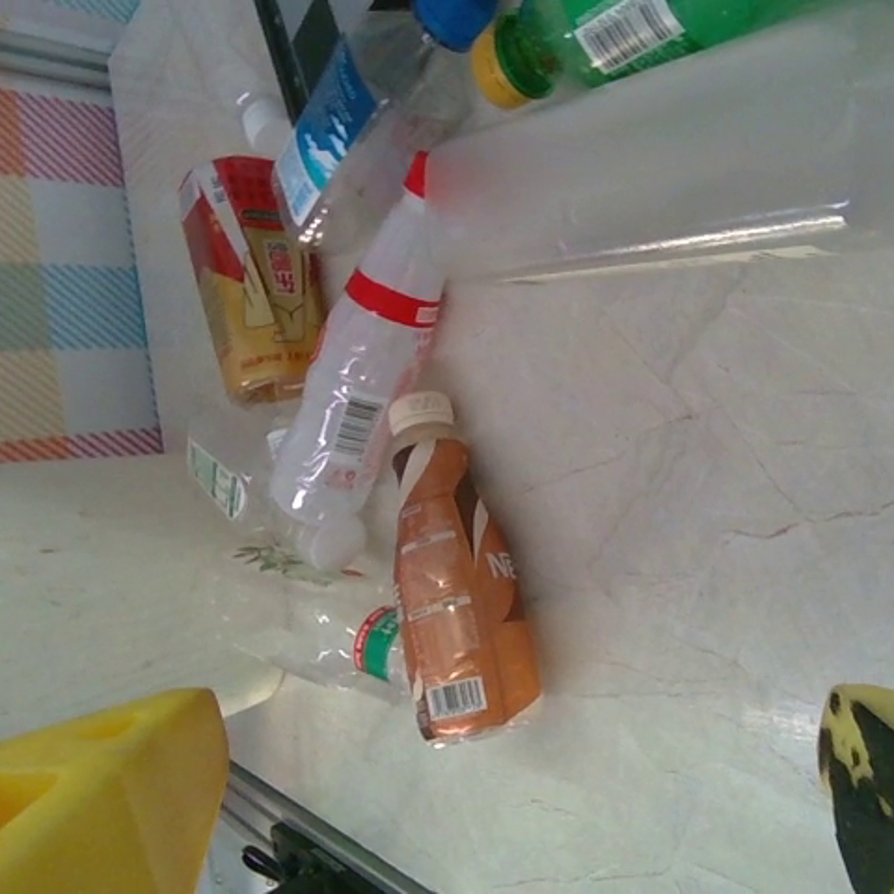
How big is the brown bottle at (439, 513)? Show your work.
Physical size ≈ 16.1 cm
Edge pixels: (413, 394), (487, 730)
Size in pixels = √((487 - 413)² + (730 - 394)²) = 344 px
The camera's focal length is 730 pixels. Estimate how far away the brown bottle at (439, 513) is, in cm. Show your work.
Distance = focal length × physical size / size in pixels = 730 × 16.1 / 344 = 34.2 cm
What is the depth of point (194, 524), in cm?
49.5
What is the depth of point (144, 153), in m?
0.682
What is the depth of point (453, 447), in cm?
35.9
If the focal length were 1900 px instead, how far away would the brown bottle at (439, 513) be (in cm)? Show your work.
Distance = focal length × physical size / size in pixels = 1900 × 16.1 / 344 = 88.9 cm
